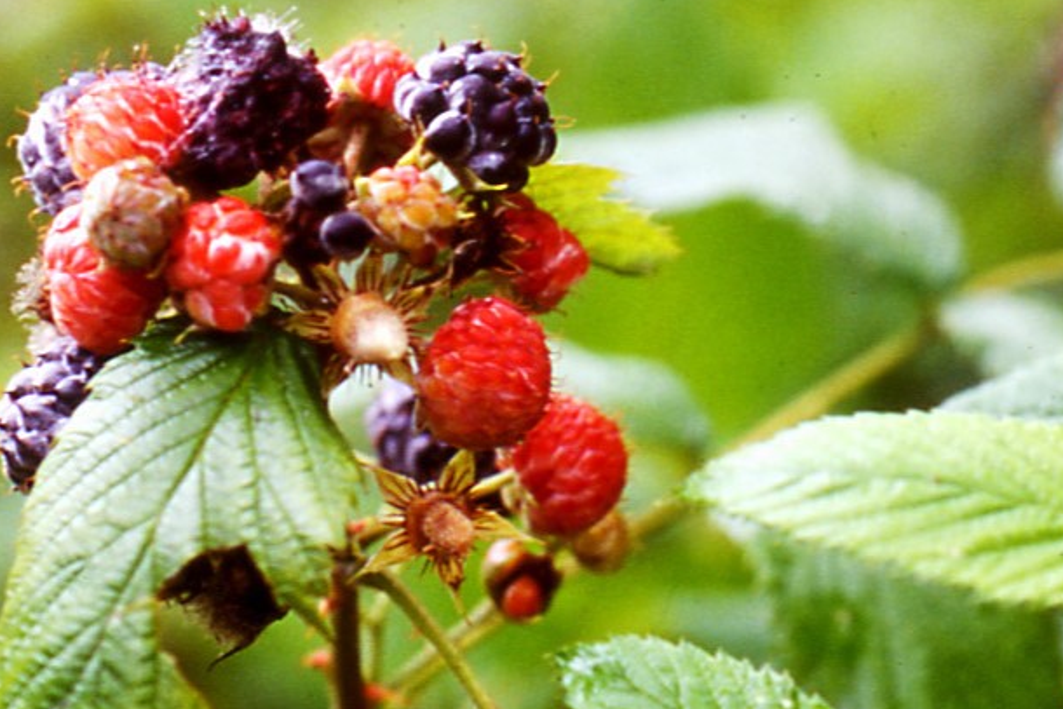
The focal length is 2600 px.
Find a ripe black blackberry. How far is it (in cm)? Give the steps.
Location: (244, 101)
Opposite edges: (220, 190), (267, 25)
Apparent size = sqrt((267 - 220)^2 + (190 - 25)^2) = 172 px
True size: about 1.4 cm
Depth = focal length * true size / apparent size = 2600 * 1.4 / 172 = 21.2 cm
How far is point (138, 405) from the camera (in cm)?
21.2
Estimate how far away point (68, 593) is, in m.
0.208
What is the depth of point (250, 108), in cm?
21.6
